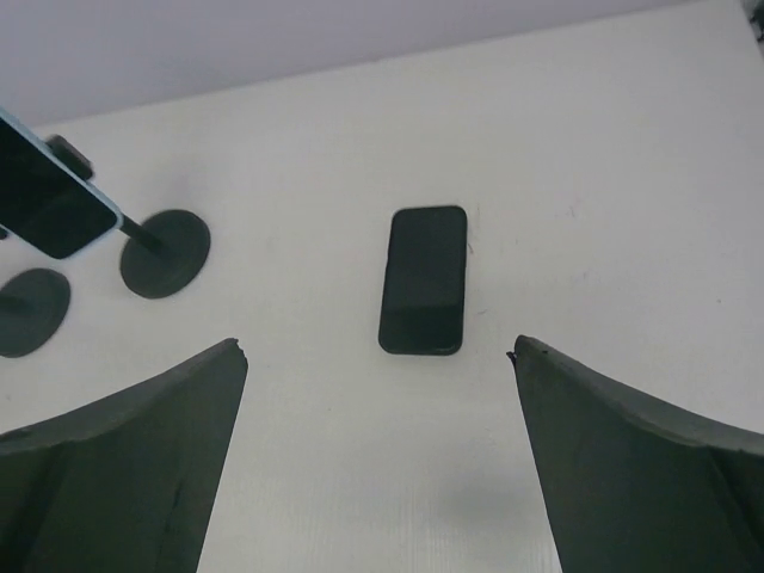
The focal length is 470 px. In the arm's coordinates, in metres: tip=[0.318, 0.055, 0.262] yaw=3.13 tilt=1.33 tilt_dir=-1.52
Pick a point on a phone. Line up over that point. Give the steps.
Phone: pixel (423, 297)
Where the gripper would land: (462, 446)
Offset right in the picture ≈ -0.026 m
Offset up in the picture ≈ 0.131 m
Picture right, in the arm's axes = (cos(yaw), sin(yaw)) = (cos(3.13), sin(3.13)) = (-1.000, 0.012)
Picture up, in the arm's axes = (-sin(yaw), cos(yaw)) = (-0.012, -1.000)
Move = offset right * picture right + offset up * picture up = -0.026 * (-1.000, 0.012) + 0.131 * (-0.012, -1.000) = (0.024, -0.131) m
New position = tip + move = (0.318, 0.055) + (0.024, -0.131) = (0.342, -0.076) m
Length of the move = sqrt(0.024^2 + (-0.131)^2) = 0.133 m
Lined up before moving (within 0.02 m)? 0.133 >= 0.02, so no
